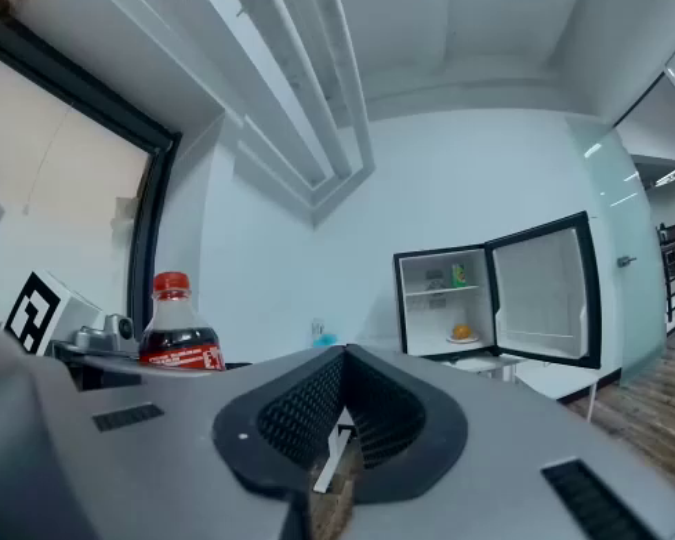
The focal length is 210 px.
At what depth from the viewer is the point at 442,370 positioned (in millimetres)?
80

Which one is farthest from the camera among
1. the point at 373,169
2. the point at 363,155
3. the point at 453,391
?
the point at 373,169

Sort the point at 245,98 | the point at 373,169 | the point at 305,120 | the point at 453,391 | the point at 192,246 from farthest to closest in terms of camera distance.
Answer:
1. the point at 373,169
2. the point at 305,120
3. the point at 245,98
4. the point at 192,246
5. the point at 453,391

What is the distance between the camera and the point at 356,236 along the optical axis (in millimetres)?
1444

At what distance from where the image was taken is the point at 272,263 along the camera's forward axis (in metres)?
1.03

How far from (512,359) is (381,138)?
1691mm

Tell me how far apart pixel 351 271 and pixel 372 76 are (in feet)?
5.97

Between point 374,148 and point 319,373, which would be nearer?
point 319,373

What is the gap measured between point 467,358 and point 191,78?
4.742 feet

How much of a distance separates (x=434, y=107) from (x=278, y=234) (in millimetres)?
1705

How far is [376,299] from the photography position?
136.3 cm

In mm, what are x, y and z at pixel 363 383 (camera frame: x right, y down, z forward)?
(12, 55, 95)

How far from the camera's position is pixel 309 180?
1.50 metres

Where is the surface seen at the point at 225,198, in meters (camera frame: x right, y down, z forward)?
(-0.374, -0.231, 0.619)

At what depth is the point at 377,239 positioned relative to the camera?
4.588 feet

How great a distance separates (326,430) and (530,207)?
5.755 ft

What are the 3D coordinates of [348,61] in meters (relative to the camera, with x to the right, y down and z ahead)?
(0.036, -0.820, 0.587)

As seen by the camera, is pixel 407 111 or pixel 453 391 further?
pixel 407 111

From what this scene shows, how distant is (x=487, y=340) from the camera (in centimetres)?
78.1

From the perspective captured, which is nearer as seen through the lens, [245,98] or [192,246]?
[192,246]

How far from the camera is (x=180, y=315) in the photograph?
12.6 cm

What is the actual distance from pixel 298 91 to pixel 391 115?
1080mm

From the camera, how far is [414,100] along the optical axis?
4.693 feet
